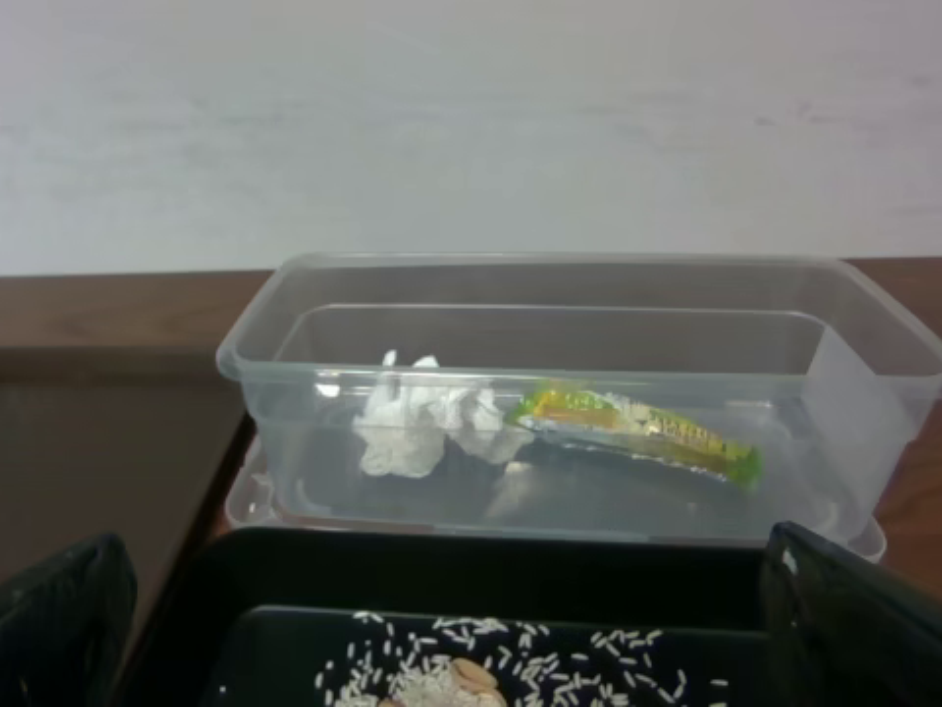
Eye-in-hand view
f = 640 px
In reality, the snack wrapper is 2.6 centimeters wide.
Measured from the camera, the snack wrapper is 28.2 centimeters away.
